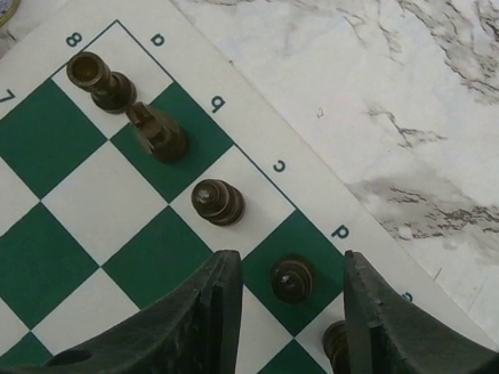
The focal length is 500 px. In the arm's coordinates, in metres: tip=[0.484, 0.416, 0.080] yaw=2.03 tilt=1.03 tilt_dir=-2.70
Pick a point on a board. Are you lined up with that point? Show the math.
Board: pixel (22, 229)
Where the gripper would land if lowered vertically: (292, 265)
Gap right in the image ≈ -0.110 m
Gap up in the image ≈ 0.015 m
Image right, in the arm's axes = (cos(yaw), sin(yaw)) = (cos(2.03), sin(2.03)) = (-0.443, 0.896)
Image up, in the arm's axes = (-sin(yaw), cos(yaw)) = (-0.896, -0.443)
Move = gap right · image right + gap up · image up = -0.110 · (-0.443, 0.896) + 0.015 · (-0.896, -0.443) = (0.035, -0.105) m
New position = tip + move = (0.484, 0.416) + (0.035, -0.105) = (0.519, 0.311) m
Distance to move = √(0.035² + (-0.105)²) = 0.111 m
Lined up (within 0.02 m)? 0.111 ≥ 0.02, so no
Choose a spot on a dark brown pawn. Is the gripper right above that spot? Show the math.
Dark brown pawn: pixel (216, 201)
Where the gripper would land if lowered vertically: (292, 265)
Gap right in the image ≈ -0.025 m
Gap up in the image ≈ 0.020 m
Image right, in the arm's axes = (cos(yaw), sin(yaw)) = (cos(2.03), sin(2.03)) = (-0.443, 0.896)
Image up, in the arm's axes = (-sin(yaw), cos(yaw)) = (-0.896, -0.443)
Move = gap right · image right + gap up · image up = -0.025 · (-0.443, 0.896) + 0.020 · (-0.896, -0.443) = (-0.007, -0.031) m
New position = tip + move = (0.484, 0.416) + (-0.007, -0.031) = (0.477, 0.385) m
Distance to move = √((-0.007)² + (-0.031)²) = 0.032 m
Lined up (within 0.02 m)? 0.032 ≥ 0.02, so no
